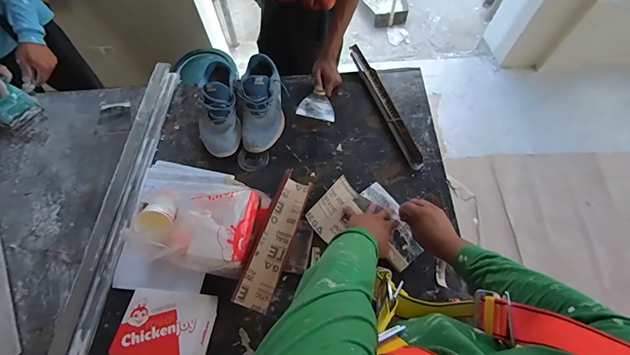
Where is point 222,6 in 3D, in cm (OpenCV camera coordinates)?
(-54.8, -101.6, 198.0)

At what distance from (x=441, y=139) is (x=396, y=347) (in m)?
1.56

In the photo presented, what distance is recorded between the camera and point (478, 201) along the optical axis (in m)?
1.60

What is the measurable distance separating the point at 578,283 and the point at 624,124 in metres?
0.96

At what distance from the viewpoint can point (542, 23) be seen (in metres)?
1.65

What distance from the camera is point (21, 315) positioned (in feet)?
2.38

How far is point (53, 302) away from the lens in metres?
0.74

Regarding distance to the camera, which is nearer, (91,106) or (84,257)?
(84,257)

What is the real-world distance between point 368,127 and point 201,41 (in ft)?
3.70

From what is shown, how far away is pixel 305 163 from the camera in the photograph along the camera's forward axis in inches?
33.97

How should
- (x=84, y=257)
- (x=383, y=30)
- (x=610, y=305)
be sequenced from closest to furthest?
(x=84, y=257) → (x=610, y=305) → (x=383, y=30)

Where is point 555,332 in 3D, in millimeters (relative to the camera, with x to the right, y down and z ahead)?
(249, 160, 345)

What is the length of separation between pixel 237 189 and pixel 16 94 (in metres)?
0.69

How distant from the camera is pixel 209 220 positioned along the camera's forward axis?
2.245 ft

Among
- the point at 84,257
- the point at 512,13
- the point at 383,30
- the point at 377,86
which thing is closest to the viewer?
the point at 84,257

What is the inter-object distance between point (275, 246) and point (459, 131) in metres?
1.46

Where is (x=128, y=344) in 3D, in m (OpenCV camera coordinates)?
(-0.348, 0.311, 0.623)

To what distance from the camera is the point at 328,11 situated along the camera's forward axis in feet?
3.31

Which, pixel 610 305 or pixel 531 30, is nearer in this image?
pixel 610 305

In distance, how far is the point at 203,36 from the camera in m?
1.62

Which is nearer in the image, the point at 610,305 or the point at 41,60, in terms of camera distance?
the point at 41,60

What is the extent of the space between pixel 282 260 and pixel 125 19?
1.39m

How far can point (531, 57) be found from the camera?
1.85m
